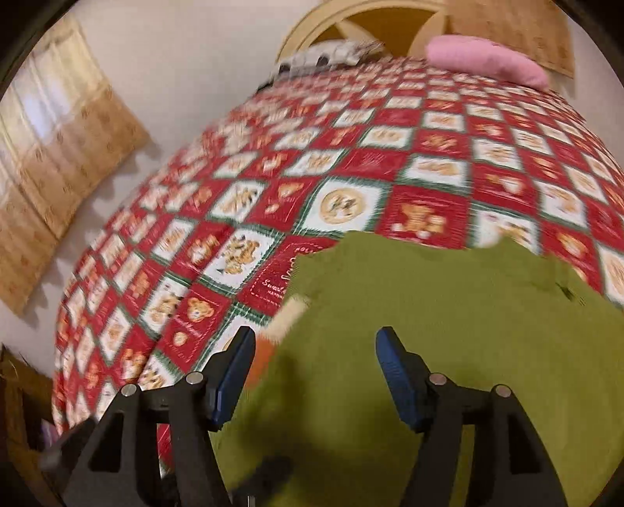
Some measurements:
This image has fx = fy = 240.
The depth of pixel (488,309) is 14.9 centimeters.
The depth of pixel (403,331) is 15.5 centimeters.
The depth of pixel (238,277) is 25.1 centimeters.
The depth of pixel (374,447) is 11.0 centimeters.
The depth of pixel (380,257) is 19.7 centimeters.
